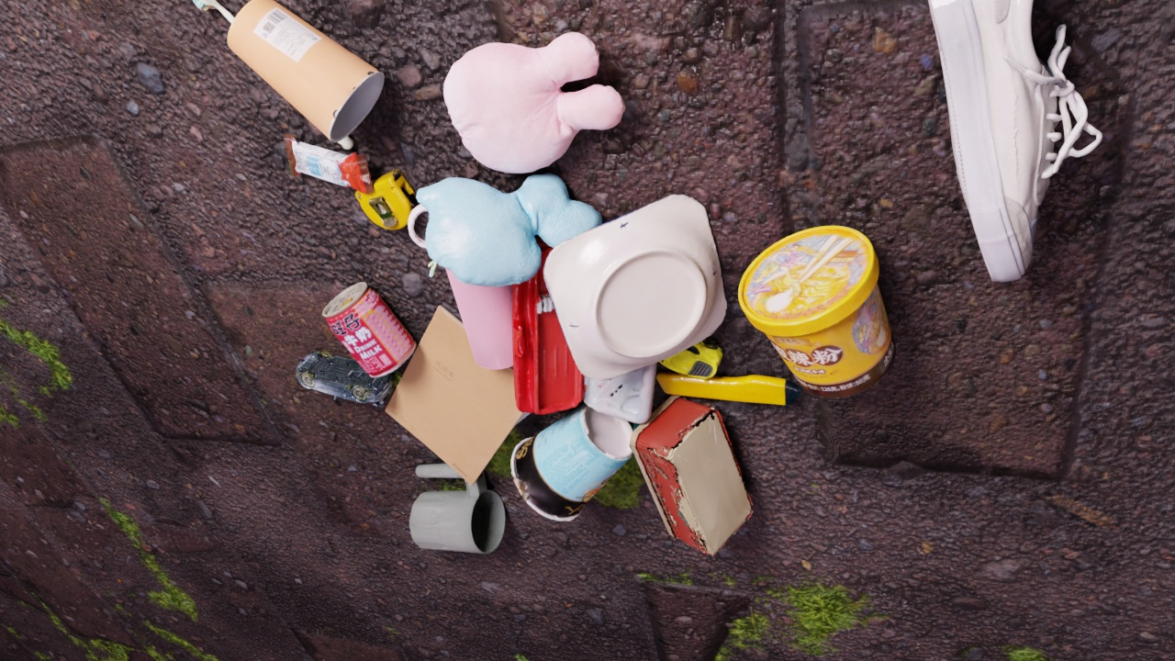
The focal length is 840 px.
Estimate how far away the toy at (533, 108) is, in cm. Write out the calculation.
Opposite edges: (453, 126), (598, 52)
Actual span across the view ≈ 14.0 cm
Span in the image = √((598 - 453)² + (126 - 52)²) = 163 px
Distance from the camera = focal length × actual span / span in the image = 840 × 14.0 / 163 = 72.1 cm
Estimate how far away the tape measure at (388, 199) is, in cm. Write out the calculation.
Opposite edges: (375, 179), (405, 227)
Actual span across the view ≈ 5.7 cm
Span in the image = √((405 - 375)² + (227 - 179)²) = 57 px
Distance from the camera = focal length × actual span / span in the image = 840 × 5.7 / 57 = 84.0 cm
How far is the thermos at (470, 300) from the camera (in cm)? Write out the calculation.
Opposite edges: (420, 203), (507, 368)
Actual span across the view ≈ 19.0 cm
Span in the image = √((507 - 420)² + (368 - 203)²) = 187 px
Distance from the camera = focal length × actual span / span in the image = 840 × 19.0 / 187 = 85.3 cm
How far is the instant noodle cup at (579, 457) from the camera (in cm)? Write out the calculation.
Opposite edges: (620, 419), (535, 511)
Actual span across the view ≈ 14.5 cm
Span in the image = √((620 - 535)² + (511 - 419)²) = 125 px
Distance from the camera = focal length × actual span / span in the image = 840 × 14.5 / 125 = 97.4 cm
